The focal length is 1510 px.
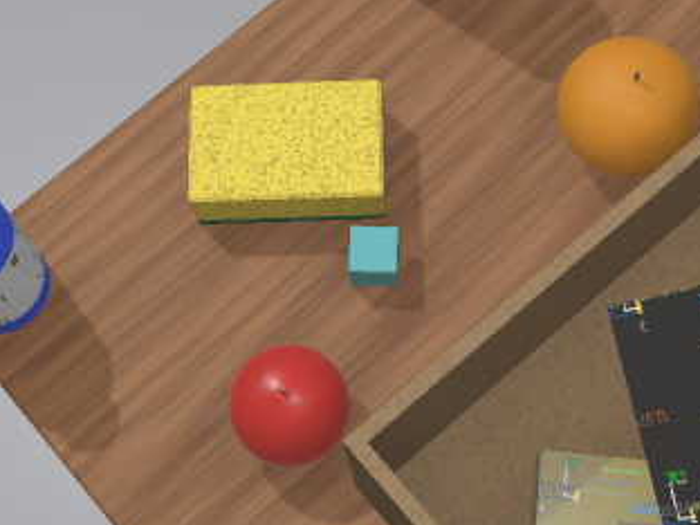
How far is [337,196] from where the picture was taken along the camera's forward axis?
0.793 m

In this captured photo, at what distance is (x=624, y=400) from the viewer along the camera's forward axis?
30.95 inches

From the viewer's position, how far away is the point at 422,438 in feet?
2.501

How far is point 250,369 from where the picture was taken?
0.755 m

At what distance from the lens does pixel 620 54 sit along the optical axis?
0.776 meters

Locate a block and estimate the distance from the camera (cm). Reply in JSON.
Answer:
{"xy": [373, 256], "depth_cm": 79.4}

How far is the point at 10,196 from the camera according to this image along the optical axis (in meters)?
1.779

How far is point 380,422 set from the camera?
67.1 cm
